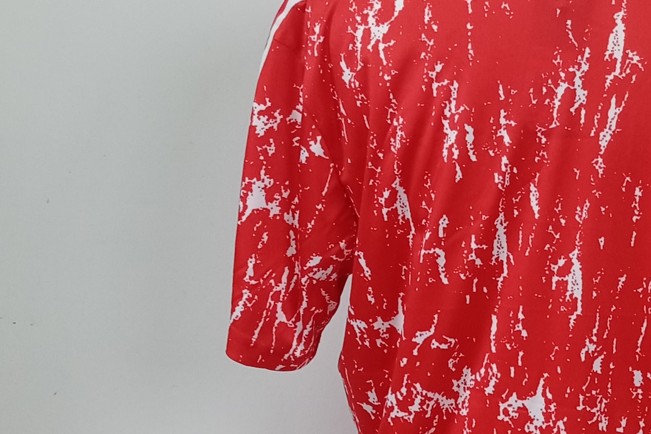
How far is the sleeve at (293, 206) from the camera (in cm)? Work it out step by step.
Endpoints: (308, 0), (272, 368)
Real span ≈ 30.2 cm
Apparent span = √((308 − 272)² + (368 − 0)²) = 370 px
Focal length ≈ 1070 px
Distance from the camera = focal length × real span ÷ apparent span = 1070 × 30.2 ÷ 370 = 87.3 cm
